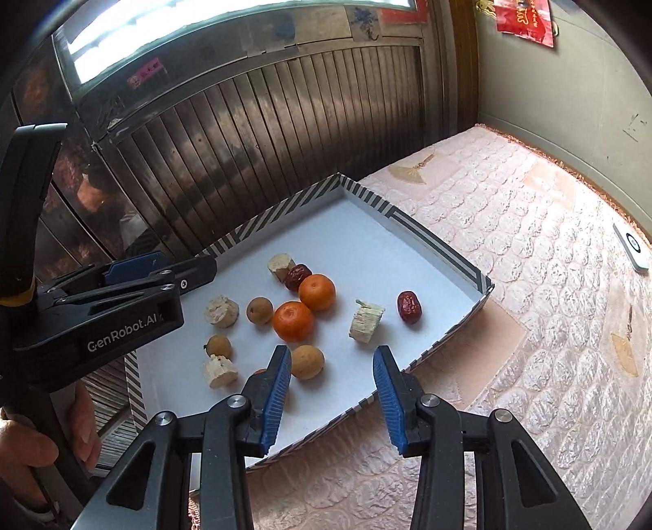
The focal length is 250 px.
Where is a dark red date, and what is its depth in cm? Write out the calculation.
Position in the image: (408, 304)
Opposite edges: (402, 292), (415, 323)
Span in the image = √((415 − 402)² + (323 − 292)²) = 34 px
Actual span ≈ 2.8 cm
Depth = focal length × actual span / span in the image = 250 × 2.8 / 34 = 20.6 cm
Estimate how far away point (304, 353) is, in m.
0.184
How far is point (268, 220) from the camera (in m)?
0.283
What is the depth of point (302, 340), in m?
0.215
